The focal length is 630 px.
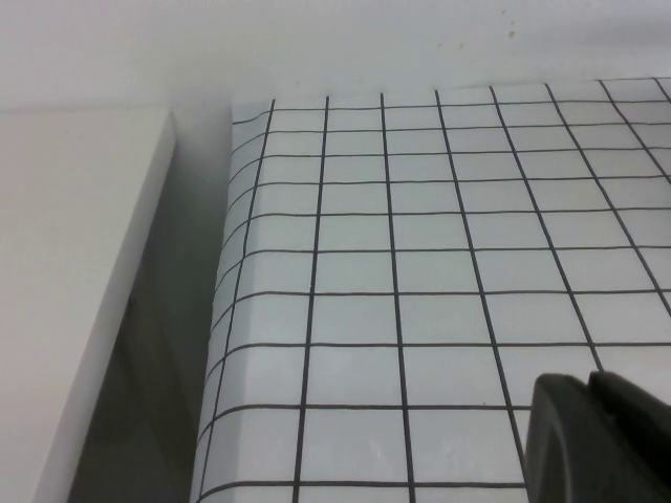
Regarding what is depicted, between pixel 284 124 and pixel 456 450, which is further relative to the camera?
pixel 284 124

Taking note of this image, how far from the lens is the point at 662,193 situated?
1.426 feet

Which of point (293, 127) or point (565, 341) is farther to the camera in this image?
point (293, 127)

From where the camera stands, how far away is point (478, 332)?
344 millimetres

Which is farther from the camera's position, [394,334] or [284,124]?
[284,124]

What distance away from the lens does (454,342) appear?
341 millimetres

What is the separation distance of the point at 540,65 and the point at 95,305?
428 millimetres

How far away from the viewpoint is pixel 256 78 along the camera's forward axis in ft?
1.835

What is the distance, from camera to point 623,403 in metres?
0.097

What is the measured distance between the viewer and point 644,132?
498 millimetres

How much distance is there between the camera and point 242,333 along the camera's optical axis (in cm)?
35.7

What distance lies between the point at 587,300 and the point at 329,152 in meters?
0.225

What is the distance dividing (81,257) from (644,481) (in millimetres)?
384

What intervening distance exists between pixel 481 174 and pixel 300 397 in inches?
9.14

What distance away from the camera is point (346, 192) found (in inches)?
17.80

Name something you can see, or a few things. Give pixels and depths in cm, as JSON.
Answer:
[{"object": "white block", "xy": [73, 262], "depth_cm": 40.2}]

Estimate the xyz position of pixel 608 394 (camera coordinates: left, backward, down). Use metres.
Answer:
(-0.043, -0.100, 0.021)

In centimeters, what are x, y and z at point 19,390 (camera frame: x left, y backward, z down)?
(15.8, -32.4, 6.6)
